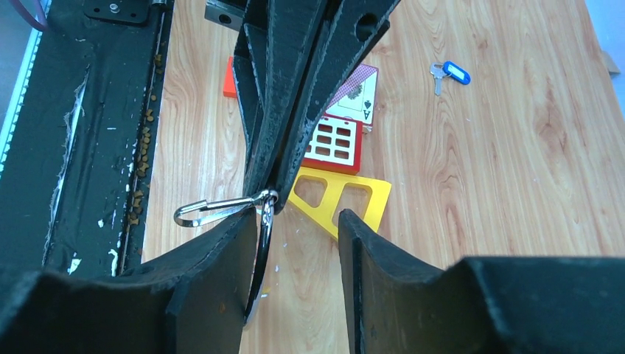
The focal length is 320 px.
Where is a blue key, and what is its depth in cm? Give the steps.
Location: (452, 69)
Edge pixels: (443, 64), (470, 81)
Apparent size = sqrt((470 - 443)**2 + (81 - 64)**2) = 32 px
True size ~ 4.9 cm
Depth = focal length * true size / apparent size = 320 * 4.9 / 32 = 49.0 cm
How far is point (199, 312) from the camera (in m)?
0.071
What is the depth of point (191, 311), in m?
0.066
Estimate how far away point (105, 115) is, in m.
0.350
